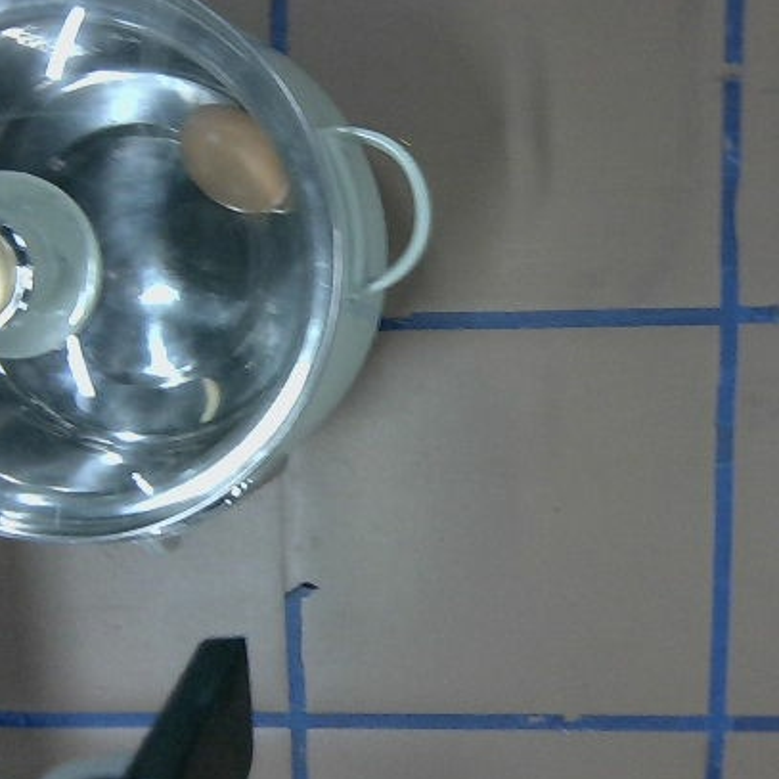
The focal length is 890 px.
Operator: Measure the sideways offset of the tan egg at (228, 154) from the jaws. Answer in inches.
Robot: left by 4.5
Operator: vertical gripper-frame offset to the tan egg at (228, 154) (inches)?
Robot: up by 4.4
